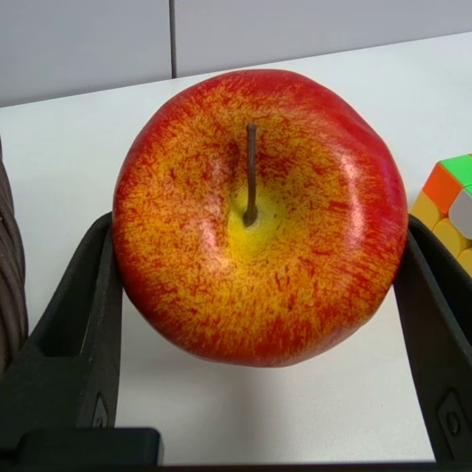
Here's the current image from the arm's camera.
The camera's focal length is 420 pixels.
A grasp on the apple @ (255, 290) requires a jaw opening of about 6.8 centimetres.
